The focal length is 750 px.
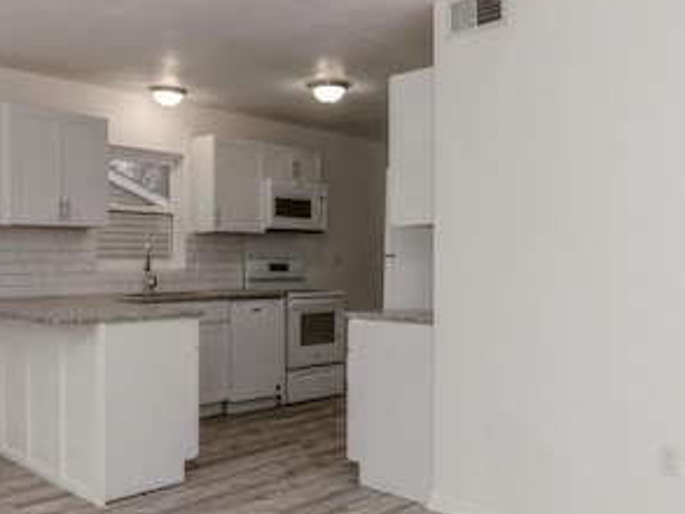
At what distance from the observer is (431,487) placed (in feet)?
12.5

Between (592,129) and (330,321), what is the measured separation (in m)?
3.94

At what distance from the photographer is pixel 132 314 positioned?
149 inches

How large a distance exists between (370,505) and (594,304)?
1529mm

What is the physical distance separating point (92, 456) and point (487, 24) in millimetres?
2872

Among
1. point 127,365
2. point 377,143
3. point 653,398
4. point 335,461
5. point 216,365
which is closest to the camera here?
point 653,398

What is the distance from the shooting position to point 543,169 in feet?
11.1

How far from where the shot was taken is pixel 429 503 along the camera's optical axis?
3783 mm

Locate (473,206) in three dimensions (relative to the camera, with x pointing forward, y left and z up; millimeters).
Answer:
(3630, -614, 234)

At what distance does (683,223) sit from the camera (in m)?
2.99

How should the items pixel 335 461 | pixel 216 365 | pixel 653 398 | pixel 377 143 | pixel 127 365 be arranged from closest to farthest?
pixel 653 398, pixel 127 365, pixel 335 461, pixel 216 365, pixel 377 143

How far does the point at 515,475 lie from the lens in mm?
3433

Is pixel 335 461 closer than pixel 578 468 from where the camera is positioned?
No

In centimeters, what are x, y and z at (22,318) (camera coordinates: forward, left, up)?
(391, 173, -34)

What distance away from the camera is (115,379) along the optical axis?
3724 millimetres

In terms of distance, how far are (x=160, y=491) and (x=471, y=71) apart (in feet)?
8.83

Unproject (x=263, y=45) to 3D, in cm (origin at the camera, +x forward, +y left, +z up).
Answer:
(457, 49, 128)

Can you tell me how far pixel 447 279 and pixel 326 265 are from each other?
397 centimetres

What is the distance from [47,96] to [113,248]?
4.07 feet

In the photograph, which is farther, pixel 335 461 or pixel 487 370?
pixel 335 461

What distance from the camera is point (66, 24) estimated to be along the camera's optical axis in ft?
13.5

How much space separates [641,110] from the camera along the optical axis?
122 inches

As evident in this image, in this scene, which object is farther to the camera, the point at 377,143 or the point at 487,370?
the point at 377,143
